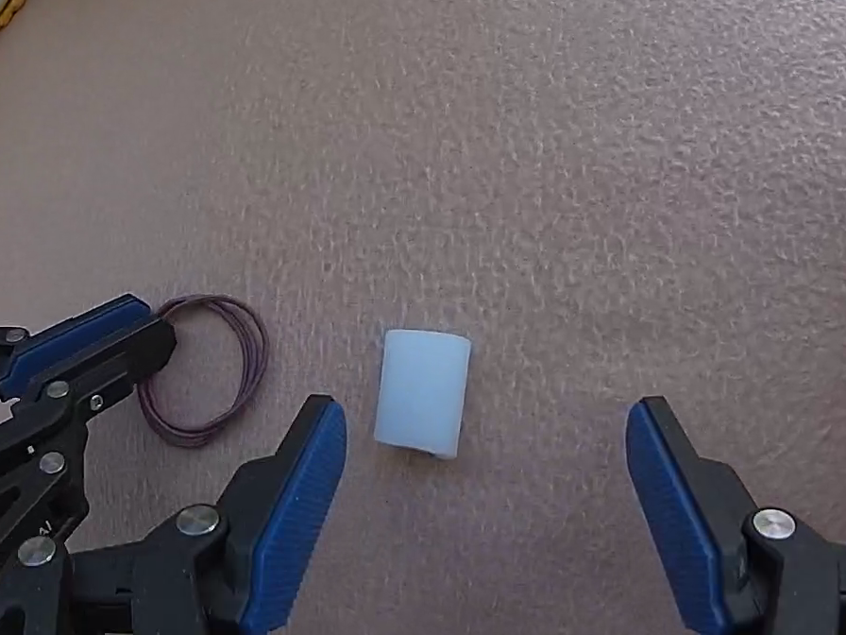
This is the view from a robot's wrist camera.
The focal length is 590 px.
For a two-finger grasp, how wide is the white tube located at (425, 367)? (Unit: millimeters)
Close to 20 millimeters.
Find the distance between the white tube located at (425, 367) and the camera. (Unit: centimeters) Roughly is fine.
13 centimeters.
